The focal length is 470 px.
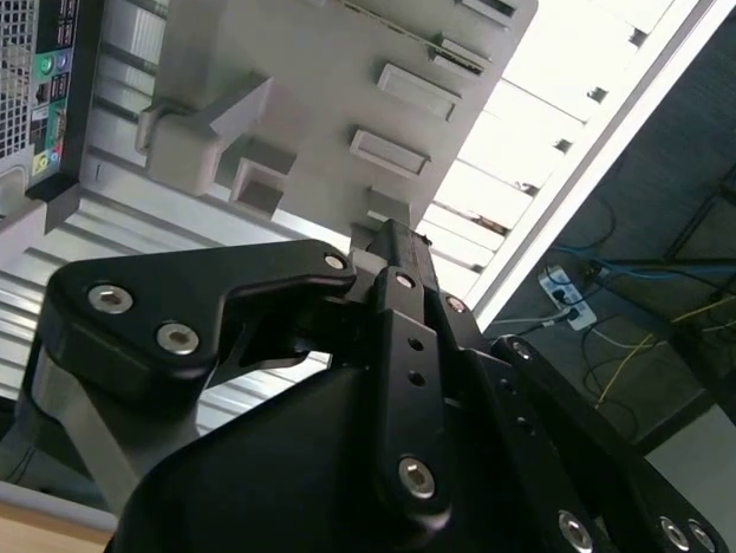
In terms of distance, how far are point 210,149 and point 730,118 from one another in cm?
130.0

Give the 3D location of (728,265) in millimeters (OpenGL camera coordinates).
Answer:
(860, 27, -1103)

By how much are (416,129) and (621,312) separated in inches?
48.80

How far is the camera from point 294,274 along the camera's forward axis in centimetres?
10.5

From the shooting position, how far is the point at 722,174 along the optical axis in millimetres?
1146

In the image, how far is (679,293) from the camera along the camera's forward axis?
1.297 metres

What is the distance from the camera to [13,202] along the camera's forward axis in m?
0.310

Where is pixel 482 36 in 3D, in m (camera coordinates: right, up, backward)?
(0.074, 0.155, -0.298)

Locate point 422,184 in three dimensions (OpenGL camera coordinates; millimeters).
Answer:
(41, 70, -355)

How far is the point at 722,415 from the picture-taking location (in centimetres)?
148.0

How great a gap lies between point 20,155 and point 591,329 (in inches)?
57.10

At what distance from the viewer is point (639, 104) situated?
12.78 inches

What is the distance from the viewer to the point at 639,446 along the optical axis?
167.6 cm

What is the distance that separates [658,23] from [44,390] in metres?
0.376

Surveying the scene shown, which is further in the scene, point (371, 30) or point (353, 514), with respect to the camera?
point (371, 30)

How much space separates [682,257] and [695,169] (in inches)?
9.60

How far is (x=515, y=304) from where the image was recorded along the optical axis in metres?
1.388

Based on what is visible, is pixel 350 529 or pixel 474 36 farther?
pixel 474 36

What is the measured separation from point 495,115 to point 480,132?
16 millimetres

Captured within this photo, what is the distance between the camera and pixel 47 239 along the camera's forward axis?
403 millimetres

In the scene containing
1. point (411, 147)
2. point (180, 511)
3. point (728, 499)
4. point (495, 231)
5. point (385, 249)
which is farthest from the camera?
point (728, 499)

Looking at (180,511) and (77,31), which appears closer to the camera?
(180,511)

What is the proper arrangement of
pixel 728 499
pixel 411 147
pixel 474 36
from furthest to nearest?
pixel 728 499 > pixel 411 147 > pixel 474 36
